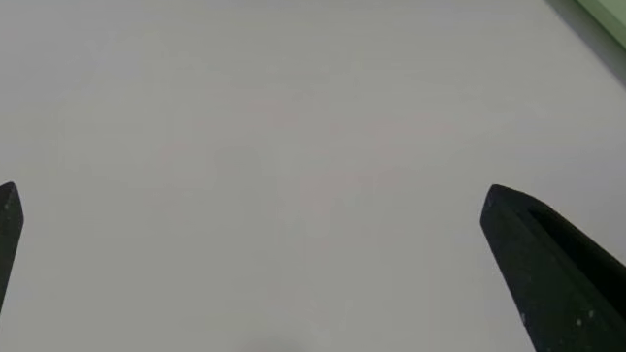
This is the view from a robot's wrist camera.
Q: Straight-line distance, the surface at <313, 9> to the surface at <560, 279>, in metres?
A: 0.294
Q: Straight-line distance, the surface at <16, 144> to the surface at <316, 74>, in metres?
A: 0.151
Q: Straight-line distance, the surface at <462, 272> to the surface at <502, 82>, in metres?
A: 0.120
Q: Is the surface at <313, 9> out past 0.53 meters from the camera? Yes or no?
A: no
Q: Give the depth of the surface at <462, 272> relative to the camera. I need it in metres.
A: 0.227
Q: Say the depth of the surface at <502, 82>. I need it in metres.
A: 0.313
